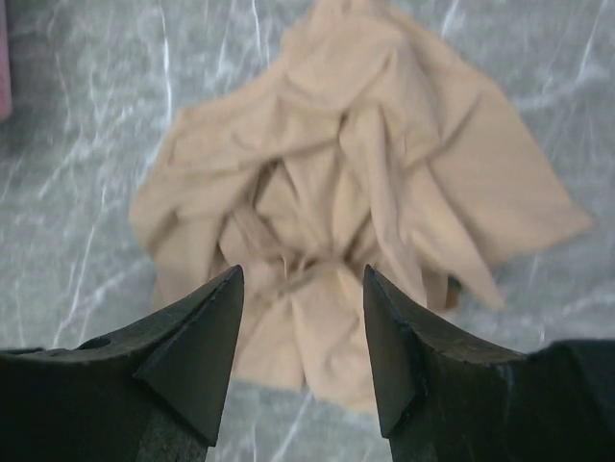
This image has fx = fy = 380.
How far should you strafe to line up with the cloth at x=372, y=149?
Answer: Around 55 mm right.
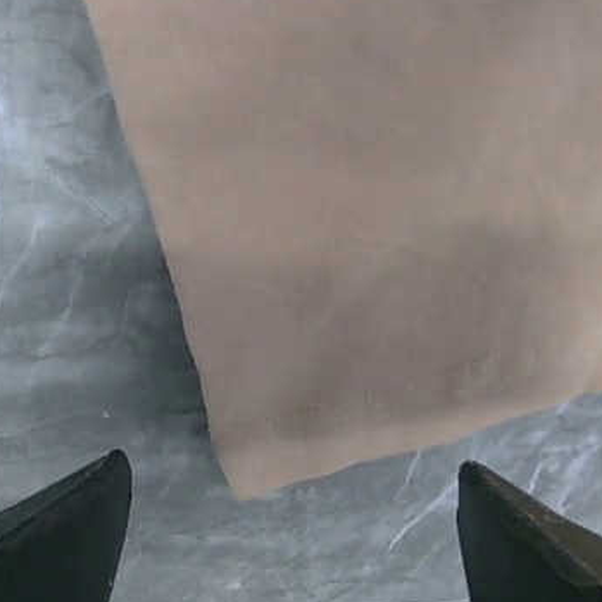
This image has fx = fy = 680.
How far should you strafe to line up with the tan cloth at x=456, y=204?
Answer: Around 36 mm right.
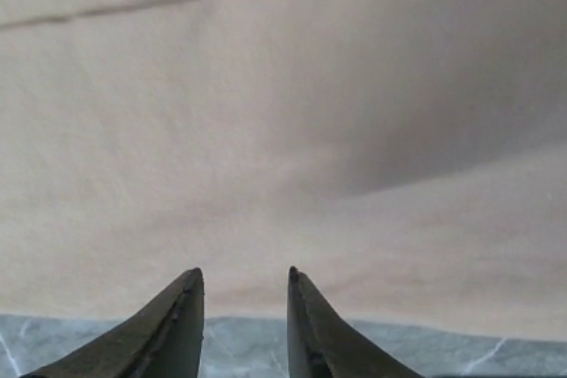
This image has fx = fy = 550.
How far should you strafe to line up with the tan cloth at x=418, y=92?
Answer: Around 49 mm right.
